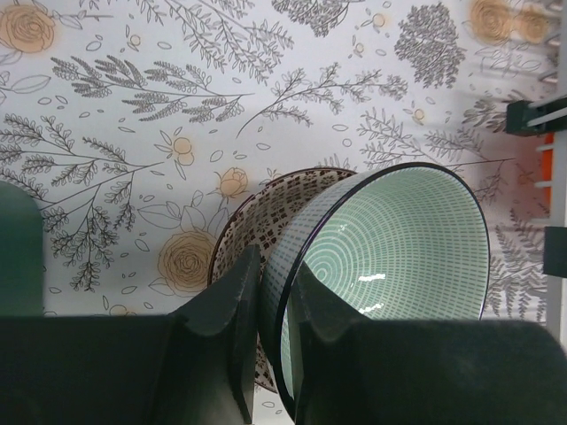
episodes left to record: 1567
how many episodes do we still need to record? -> There are 1567 episodes left to record.
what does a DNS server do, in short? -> Turns domain names into IP addresses
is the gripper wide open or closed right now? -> Closed or nearly closed
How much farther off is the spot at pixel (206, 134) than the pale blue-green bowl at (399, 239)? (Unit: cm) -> 4.3
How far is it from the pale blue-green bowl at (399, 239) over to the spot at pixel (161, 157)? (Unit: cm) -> 14.4
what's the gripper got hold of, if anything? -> The rim of a bowl
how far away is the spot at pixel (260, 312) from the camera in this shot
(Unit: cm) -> 12.2
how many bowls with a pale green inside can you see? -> One
